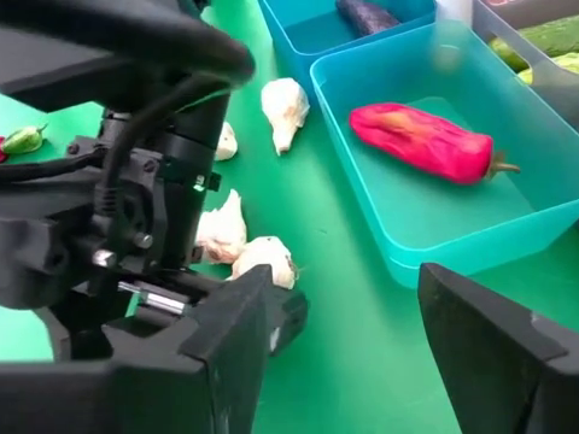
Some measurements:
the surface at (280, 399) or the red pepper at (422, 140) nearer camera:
the surface at (280, 399)
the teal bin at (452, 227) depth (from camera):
269 millimeters
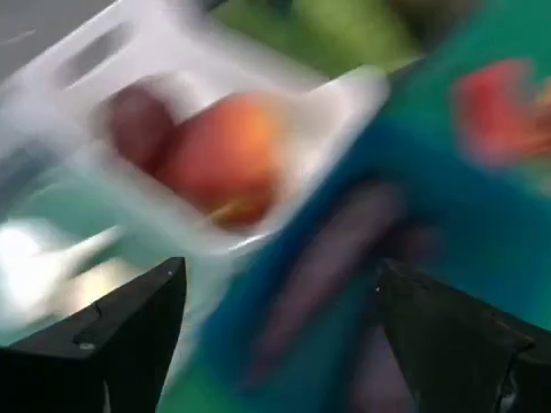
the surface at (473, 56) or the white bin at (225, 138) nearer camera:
the white bin at (225, 138)
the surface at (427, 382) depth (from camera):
83 millimeters
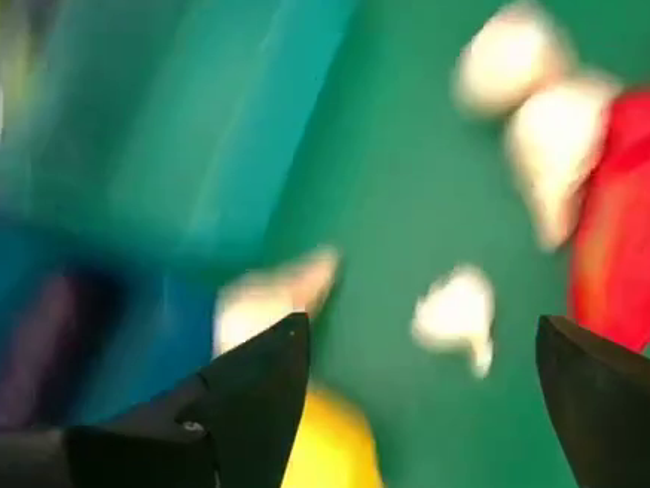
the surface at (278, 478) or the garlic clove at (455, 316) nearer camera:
the surface at (278, 478)
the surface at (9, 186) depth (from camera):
249 millimeters
